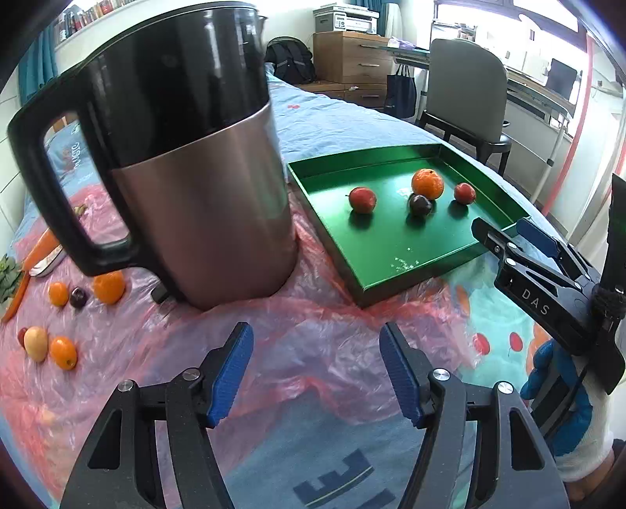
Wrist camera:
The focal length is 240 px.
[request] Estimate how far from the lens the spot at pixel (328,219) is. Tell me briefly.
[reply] Close to 11 in.
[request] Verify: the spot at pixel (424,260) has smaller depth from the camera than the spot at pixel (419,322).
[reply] no
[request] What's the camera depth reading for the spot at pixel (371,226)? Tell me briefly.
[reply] Around 11 in.
